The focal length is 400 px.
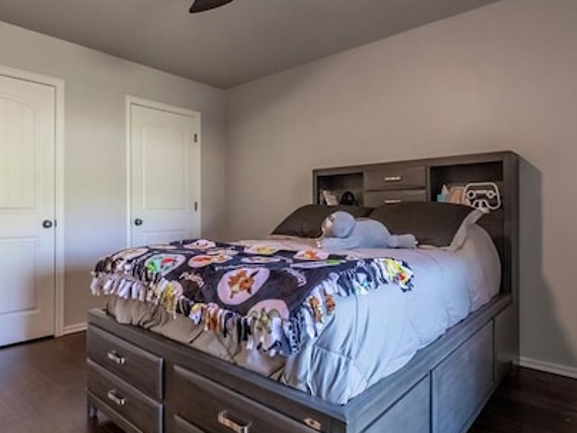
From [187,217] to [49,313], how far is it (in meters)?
1.59

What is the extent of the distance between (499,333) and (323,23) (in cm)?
235

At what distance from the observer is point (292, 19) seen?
2891 millimetres

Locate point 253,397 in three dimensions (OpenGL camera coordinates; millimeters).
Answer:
(-113, -548, -1239)

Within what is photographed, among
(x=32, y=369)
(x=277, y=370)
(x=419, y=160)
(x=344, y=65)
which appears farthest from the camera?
(x=344, y=65)

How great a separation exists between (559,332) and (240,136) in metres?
3.23

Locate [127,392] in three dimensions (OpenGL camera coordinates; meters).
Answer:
(-0.69, -0.74, -1.67)

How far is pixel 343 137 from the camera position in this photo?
3.60 m

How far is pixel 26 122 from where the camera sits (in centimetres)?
288

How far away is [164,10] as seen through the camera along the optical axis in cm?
266

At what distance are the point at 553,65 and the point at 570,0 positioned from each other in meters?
0.38

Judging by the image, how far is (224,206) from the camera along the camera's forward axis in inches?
181

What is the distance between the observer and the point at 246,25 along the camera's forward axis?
2941mm

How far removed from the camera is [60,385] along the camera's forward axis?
7.37 feet

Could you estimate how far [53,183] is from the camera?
3.06 meters

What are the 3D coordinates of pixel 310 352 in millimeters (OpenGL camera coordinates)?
(56, -380, -1163)

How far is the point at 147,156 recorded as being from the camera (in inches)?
148

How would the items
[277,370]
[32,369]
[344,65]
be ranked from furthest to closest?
1. [344,65]
2. [32,369]
3. [277,370]

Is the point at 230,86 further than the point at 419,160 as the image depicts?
Yes

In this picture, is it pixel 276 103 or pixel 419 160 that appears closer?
pixel 419 160

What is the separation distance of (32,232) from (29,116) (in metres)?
0.91

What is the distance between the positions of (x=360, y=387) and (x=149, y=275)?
90 centimetres

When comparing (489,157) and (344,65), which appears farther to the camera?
(344,65)
